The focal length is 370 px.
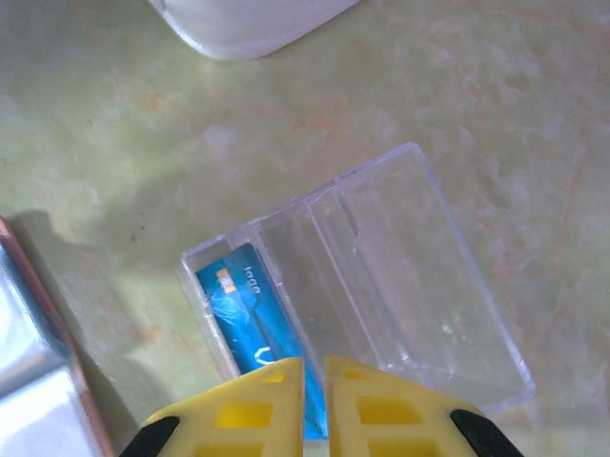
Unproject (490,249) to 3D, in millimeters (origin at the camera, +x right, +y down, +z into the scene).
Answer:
(99, 11, 200)

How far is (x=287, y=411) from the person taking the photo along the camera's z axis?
0.213 feet

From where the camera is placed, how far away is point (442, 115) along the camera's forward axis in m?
0.20

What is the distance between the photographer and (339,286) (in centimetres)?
19.5

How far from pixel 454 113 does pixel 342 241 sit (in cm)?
9.5

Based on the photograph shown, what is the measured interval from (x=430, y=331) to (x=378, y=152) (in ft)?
0.33

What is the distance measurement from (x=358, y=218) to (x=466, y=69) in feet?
0.34

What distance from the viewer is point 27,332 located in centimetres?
17.4

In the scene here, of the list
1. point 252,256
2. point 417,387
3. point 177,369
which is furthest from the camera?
point 177,369

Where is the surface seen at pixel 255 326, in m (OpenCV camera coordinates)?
(-0.022, 0.041, 0.156)

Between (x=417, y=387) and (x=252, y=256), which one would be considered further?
(x=252, y=256)

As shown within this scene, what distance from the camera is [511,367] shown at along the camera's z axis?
19.7cm

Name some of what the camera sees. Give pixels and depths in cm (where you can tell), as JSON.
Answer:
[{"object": "blue card", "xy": [238, 305], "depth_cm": 15.9}, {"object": "clear tray", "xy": [419, 276]}]

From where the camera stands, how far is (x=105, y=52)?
0.650ft

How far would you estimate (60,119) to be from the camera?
7.67 inches

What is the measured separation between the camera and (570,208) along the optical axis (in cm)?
20.4

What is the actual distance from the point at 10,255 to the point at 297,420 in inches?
7.47

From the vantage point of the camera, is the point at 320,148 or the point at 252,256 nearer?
the point at 252,256
